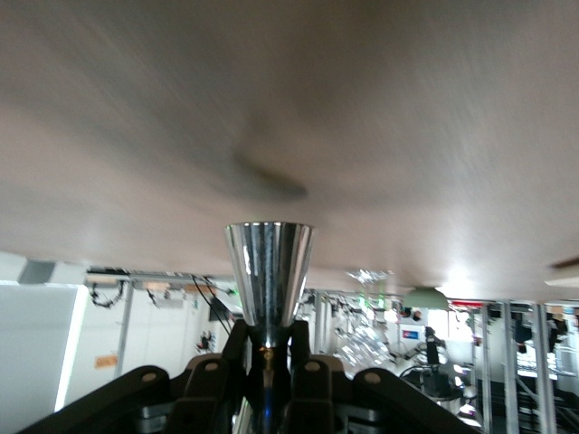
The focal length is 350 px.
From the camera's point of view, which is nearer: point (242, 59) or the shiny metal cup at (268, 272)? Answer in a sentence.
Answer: Looking at point (242, 59) and the shiny metal cup at (268, 272), the camera sits closer to point (242, 59).
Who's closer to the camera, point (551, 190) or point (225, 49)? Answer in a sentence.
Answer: Of point (551, 190) and point (225, 49), the camera is closer to point (225, 49).
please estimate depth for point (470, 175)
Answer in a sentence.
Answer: Looking through the camera, point (470, 175) is about 4.6 inches away.
